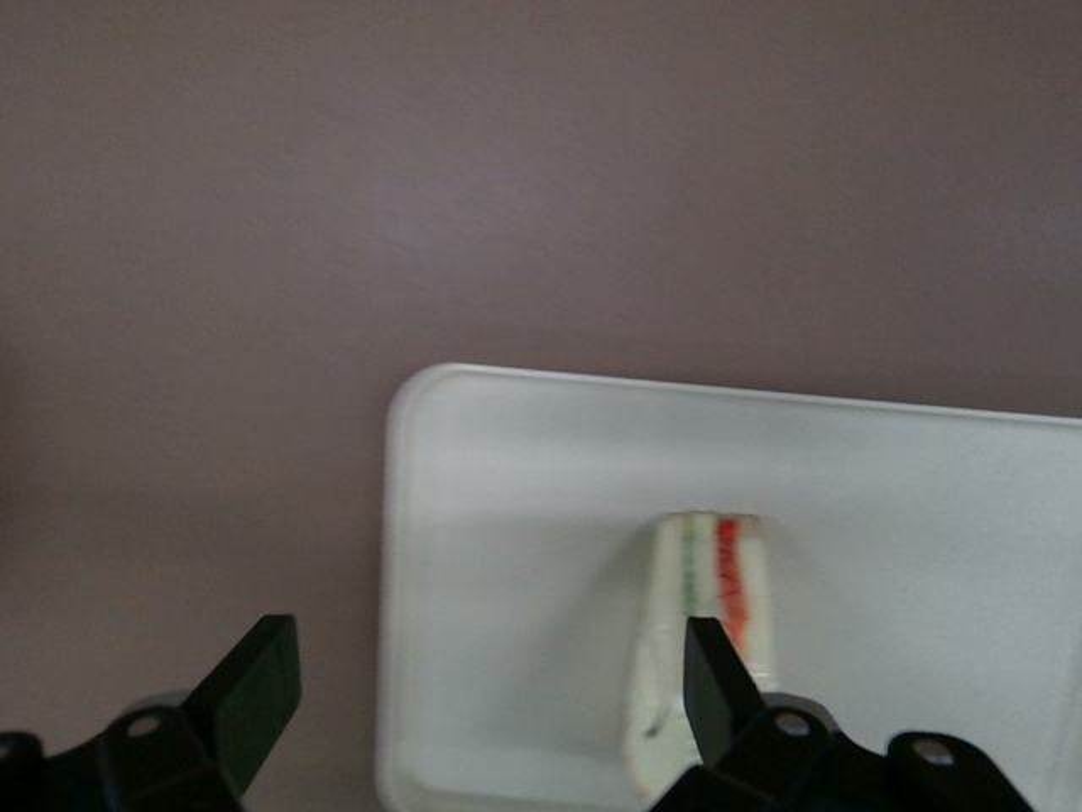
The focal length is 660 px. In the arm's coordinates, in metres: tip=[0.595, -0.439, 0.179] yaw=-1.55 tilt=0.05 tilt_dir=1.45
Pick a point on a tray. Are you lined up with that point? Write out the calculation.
Tray: at (509, 510)
Spot straight below the gripper: (536, 464)
Error right in the picture ~ -0.015 m
Error up in the picture ~ -0.025 m
Picture right, in the arm's axes = (cos(yaw), sin(yaw)) = (cos(-1.55), sin(-1.55)) = (0.021, -1.000)
Picture up, in the arm's axes = (-sin(yaw), cos(yaw)) = (1.000, 0.021)
Move = error right * picture right + error up * picture up = -0.015 * (0.021, -1.000) + (-0.025) * (1.000, 0.021) = (-0.025, 0.014) m
Target = tip + move = (0.595, -0.439) + (-0.025, 0.014) = (0.570, -0.425) m
Distance to move = sqrt((-0.025)**2 + 0.014**2) = 0.029 m
Lined up (within 0.02 m)? 0.029 >= 0.02, so no
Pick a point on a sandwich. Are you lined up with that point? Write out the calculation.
Sandwich: at (670, 647)
Spot straight below the gripper: (536, 464)
Error right in the picture ~ 0.063 m
Error up in the picture ~ -0.077 m
Picture right, in the arm's axes = (cos(yaw), sin(yaw)) = (cos(-1.55), sin(-1.55)) = (0.021, -1.000)
Picture up, in the arm's axes = (-sin(yaw), cos(yaw)) = (1.000, 0.021)
Move = error right * picture right + error up * picture up = 0.063 * (0.021, -1.000) + (-0.077) * (1.000, 0.021) = (-0.076, -0.065) m
Target = tip + move = (0.595, -0.439) + (-0.076, -0.065) = (0.519, -0.504) m
Distance to move = sqrt((-0.076)**2 + (-0.065)**2) = 0.100 m
Lined up (within 0.02 m)? 0.100 >= 0.02, so no
